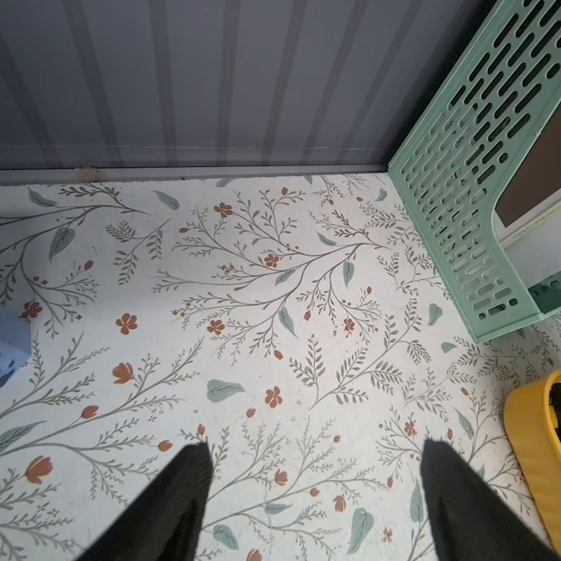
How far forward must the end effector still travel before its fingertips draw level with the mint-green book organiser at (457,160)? About 310 millimetres.
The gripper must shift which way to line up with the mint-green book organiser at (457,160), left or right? right
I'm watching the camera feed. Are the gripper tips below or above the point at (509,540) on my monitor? Above.
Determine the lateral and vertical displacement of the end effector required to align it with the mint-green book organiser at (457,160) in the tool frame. 164 millimetres to the right; 41 millimetres up.
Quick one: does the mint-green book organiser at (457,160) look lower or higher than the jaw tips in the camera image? Higher.
